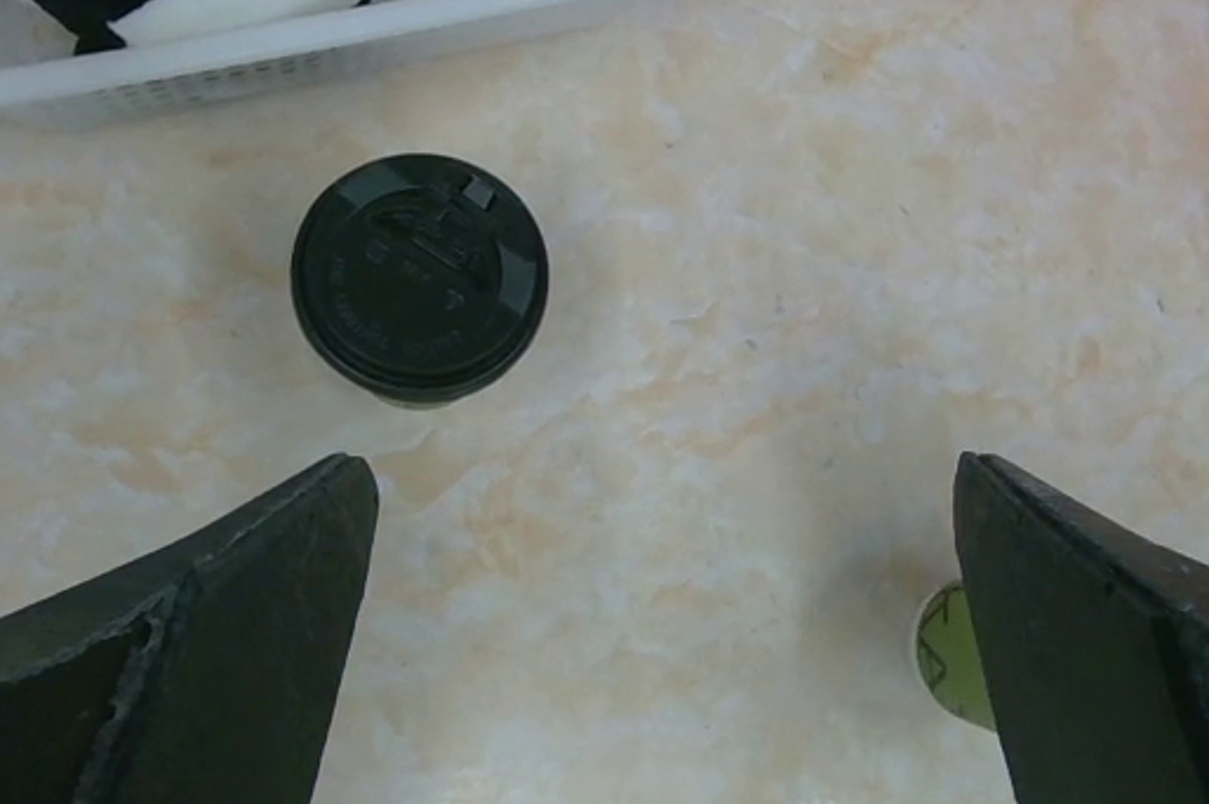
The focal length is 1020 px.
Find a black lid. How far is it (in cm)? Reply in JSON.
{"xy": [419, 262], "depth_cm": 35.5}
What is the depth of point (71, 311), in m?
0.433
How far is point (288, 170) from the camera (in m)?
0.469
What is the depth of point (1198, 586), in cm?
9.4
